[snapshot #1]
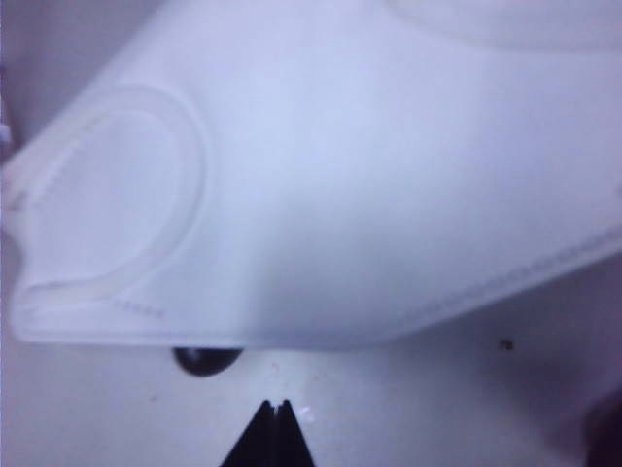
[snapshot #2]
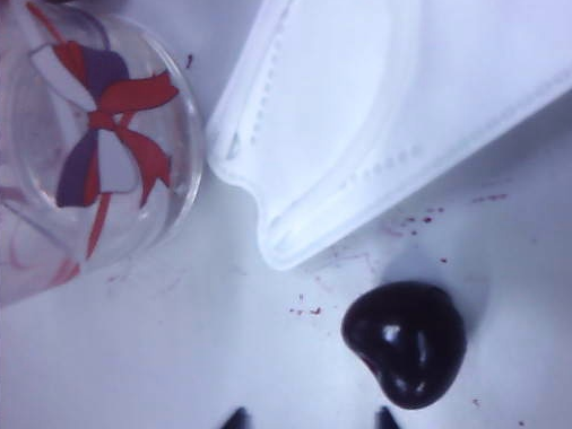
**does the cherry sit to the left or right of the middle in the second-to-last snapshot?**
left

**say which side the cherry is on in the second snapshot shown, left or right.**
right

